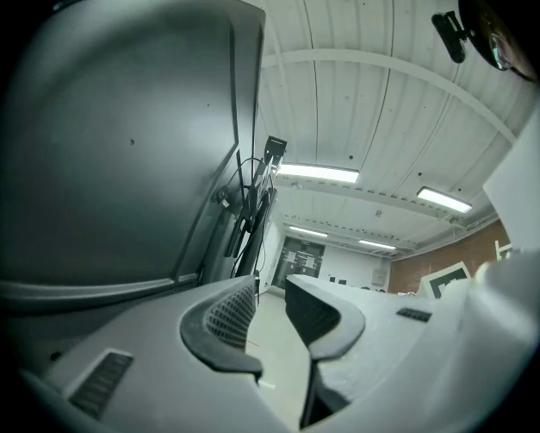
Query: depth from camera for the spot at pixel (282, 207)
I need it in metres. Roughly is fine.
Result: 3.89 m.
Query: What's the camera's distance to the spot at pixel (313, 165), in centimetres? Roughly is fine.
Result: 154 cm.
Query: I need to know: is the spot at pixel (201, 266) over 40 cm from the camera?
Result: Nope.
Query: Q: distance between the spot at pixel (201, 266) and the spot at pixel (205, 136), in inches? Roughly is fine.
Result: 12 in.
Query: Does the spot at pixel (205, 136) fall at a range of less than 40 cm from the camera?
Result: Yep.
